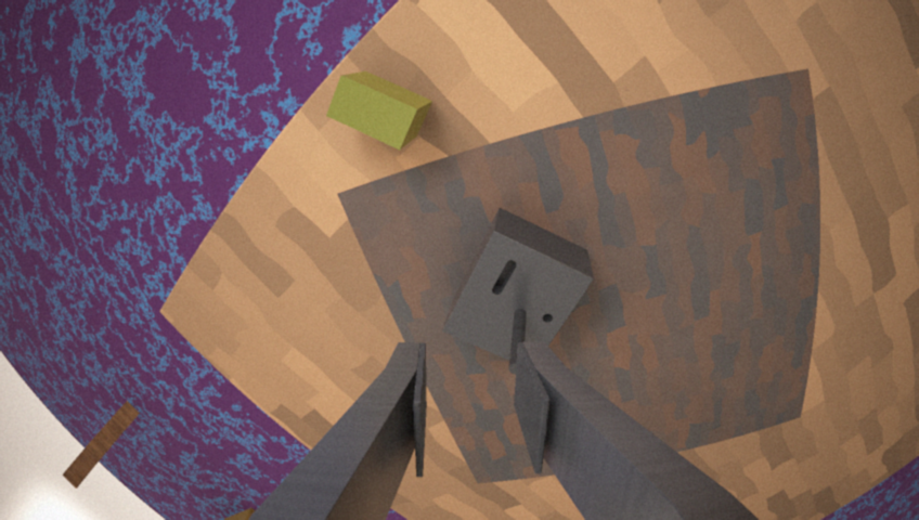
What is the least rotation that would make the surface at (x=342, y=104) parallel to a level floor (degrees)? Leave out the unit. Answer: 0
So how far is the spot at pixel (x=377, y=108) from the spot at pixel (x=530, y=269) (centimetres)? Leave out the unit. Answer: 15
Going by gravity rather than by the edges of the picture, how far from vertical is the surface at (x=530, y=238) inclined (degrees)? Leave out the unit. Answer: 0
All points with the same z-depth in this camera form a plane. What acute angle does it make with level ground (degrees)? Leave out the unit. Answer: 28
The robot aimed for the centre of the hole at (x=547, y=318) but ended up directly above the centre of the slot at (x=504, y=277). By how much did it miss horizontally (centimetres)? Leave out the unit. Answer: 5
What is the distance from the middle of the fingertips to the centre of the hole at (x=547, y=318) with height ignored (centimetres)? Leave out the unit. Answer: 9
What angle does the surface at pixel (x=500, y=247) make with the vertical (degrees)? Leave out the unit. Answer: 90
